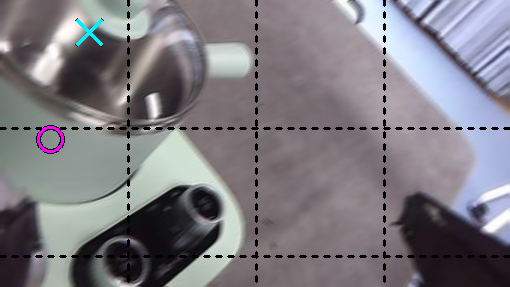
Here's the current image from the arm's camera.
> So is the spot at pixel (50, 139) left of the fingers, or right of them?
left
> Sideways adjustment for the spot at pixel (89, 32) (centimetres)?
left: 8.2
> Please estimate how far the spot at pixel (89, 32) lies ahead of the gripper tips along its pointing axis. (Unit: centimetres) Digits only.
23.1
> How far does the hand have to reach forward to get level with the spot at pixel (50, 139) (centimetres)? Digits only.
18.9
